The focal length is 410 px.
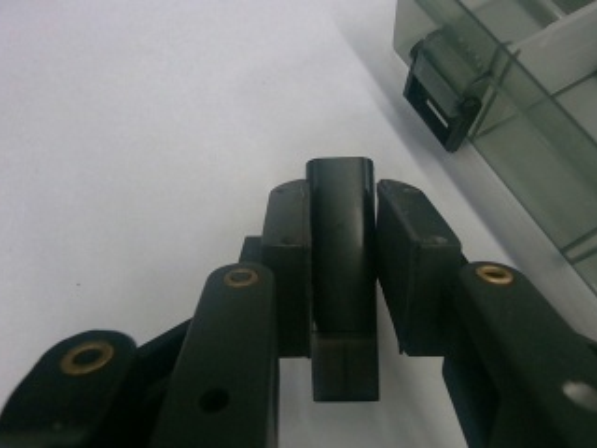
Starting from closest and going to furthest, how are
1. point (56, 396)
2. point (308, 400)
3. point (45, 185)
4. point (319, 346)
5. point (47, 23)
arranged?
point (56, 396) < point (319, 346) < point (308, 400) < point (45, 185) < point (47, 23)

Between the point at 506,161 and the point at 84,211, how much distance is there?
0.14 meters

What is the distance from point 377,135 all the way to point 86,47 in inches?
4.90

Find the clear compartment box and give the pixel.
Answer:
[573, 148]

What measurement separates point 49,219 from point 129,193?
0.03 metres

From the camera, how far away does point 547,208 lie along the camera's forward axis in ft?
0.36

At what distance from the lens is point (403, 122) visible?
0.14 meters

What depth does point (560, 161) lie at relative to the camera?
0.10 meters

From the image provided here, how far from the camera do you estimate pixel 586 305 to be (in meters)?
0.11

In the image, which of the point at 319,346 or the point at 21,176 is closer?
the point at 319,346

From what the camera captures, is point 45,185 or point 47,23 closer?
point 45,185

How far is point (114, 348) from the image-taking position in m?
0.06

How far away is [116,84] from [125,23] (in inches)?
1.23

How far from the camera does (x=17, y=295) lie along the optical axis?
5.23 inches

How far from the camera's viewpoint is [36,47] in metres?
0.17

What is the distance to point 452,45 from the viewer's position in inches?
4.22

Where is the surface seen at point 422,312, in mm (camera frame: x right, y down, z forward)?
(24, 17, 78)

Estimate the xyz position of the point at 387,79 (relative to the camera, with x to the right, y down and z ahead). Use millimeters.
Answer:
(32, -53, 146)

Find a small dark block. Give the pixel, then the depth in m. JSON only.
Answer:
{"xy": [342, 271], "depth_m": 0.095}
